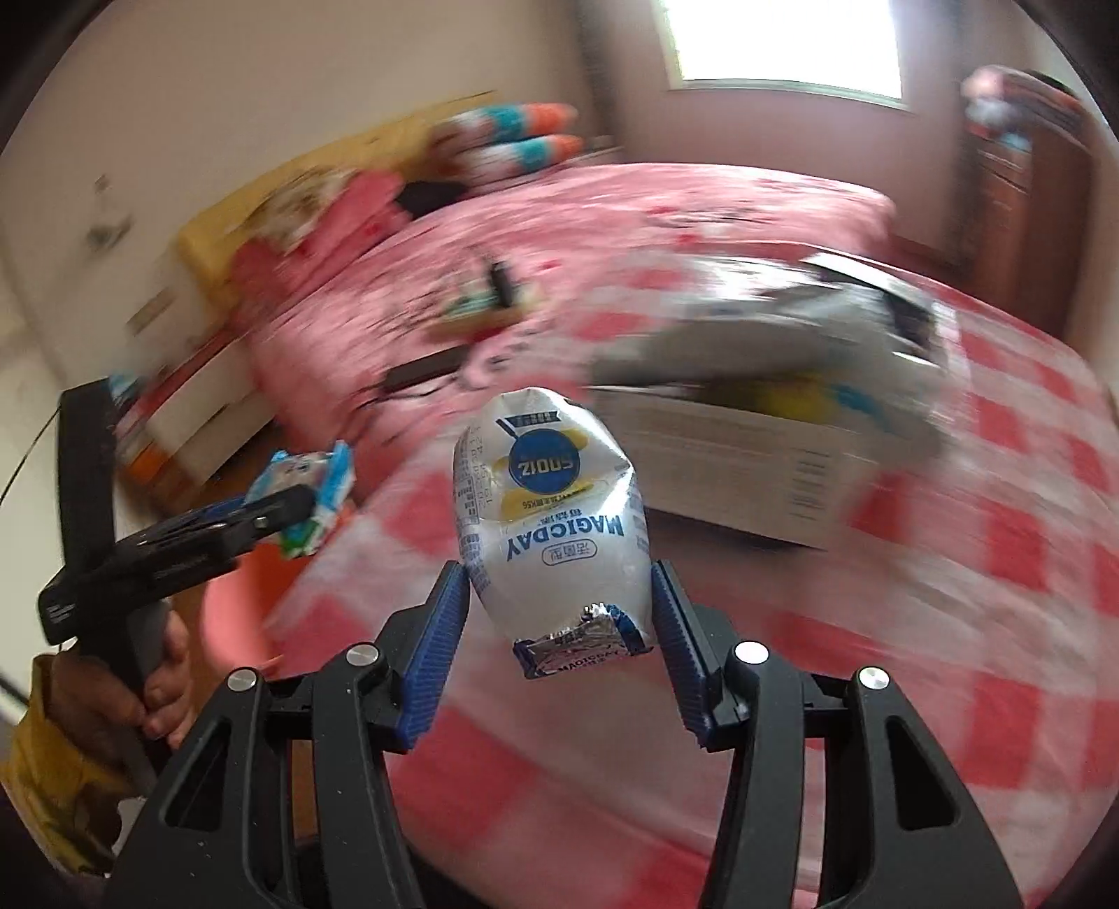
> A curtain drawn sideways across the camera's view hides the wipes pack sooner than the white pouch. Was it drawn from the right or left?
Left
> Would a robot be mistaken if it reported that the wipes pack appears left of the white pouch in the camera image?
No
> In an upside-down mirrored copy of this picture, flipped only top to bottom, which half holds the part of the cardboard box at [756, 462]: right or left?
Right
